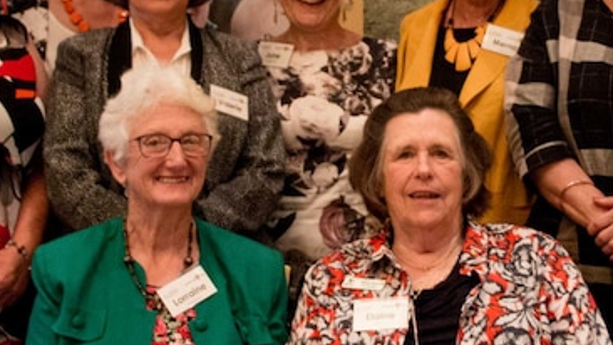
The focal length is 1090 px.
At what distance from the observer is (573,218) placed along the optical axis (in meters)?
2.61

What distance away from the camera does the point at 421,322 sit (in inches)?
91.2

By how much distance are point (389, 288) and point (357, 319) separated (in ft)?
0.34

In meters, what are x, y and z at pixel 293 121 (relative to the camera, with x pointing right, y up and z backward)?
(-0.03, 0.14, -3.04)

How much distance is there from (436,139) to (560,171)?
40 cm

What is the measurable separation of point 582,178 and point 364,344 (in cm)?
71

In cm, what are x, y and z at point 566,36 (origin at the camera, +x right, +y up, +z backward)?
(67, 35, -275)

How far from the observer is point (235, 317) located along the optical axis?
2490 millimetres

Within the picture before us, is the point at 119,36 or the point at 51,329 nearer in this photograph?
the point at 51,329

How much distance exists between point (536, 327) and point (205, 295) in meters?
0.74

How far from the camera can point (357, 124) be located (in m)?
3.03

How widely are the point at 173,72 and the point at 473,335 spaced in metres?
0.92

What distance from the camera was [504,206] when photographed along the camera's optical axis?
9.54ft

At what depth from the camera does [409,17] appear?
330 cm

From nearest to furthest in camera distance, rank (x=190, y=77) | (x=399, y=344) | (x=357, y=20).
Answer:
(x=399, y=344)
(x=190, y=77)
(x=357, y=20)

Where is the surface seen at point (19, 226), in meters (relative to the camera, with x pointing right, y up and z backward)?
(-0.72, -0.14, -2.82)

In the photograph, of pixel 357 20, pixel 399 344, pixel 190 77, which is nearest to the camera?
pixel 399 344

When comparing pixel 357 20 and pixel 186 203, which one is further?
pixel 357 20

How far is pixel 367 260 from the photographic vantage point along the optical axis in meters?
2.43

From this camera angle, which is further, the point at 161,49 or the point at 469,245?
the point at 161,49

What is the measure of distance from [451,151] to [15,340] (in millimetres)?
1206

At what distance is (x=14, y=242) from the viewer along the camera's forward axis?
2785 millimetres

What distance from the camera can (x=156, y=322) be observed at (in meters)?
2.44
